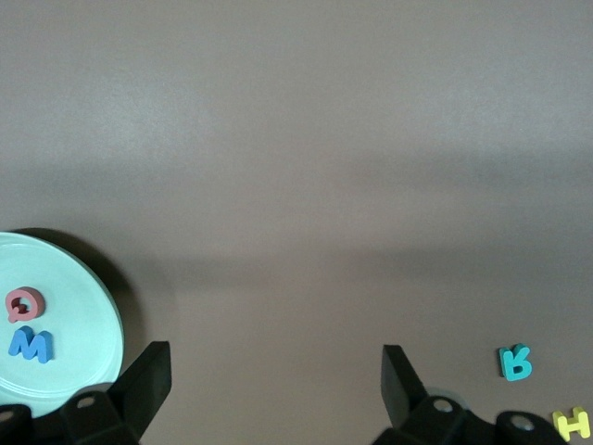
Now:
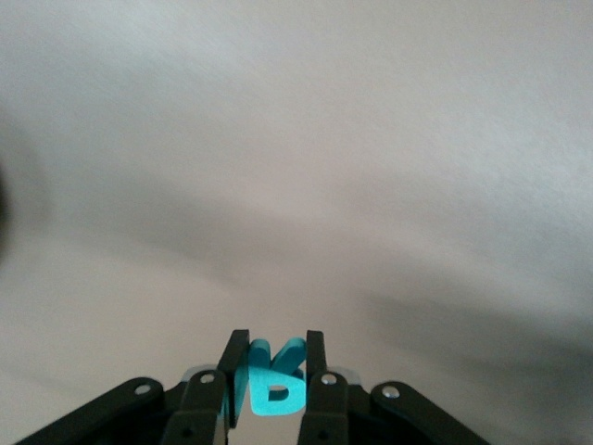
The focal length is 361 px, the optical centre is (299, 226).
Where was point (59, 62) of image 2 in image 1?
[154, 183]
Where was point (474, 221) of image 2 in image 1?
[494, 185]
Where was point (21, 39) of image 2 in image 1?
[124, 178]
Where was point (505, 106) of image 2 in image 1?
[483, 97]
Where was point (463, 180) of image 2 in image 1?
[474, 159]
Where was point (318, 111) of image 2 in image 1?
[351, 150]
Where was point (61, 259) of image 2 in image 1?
[191, 330]
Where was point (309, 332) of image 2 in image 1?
on the gripper
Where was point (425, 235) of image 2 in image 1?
[462, 210]
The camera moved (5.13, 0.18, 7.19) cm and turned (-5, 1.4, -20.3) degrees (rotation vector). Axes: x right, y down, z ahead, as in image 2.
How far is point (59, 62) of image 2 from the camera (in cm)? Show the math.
In image 1: (154, 183)
Lens distortion: small
With the camera's turn undone = (154, 183) rotated by (5, -1.4, 20.3) degrees = (171, 100)
Shift in x = 171 - 59 = 112 px
Pixels from centre = 171 - 299 = -128 px
Depth = (focal length * move right - pixels from centre * move ahead) / shift = (361 * 5.13 - (-128) * 7.19) / 112 = (1851.93 - (-920.32)) / 112 = 2772.25 / 112 = 24.8 cm
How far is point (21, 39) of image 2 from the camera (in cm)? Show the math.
In image 1: (124, 178)
Lens distortion: small
With the camera's turn undone = (124, 178) rotated by (5, -1.4, 20.3) degrees = (143, 84)
Shift in x = 143 - 21 = 122 px
Pixels from centre = 143 - 299 = -156 px
Depth = (focal length * move right - pixels from centre * move ahead) / shift = (361 * 5.13 - (-156) * 7.19) / 122 = (1851.93 - (-1121.64)) / 122 = 2973.57 / 122 = 24.4 cm
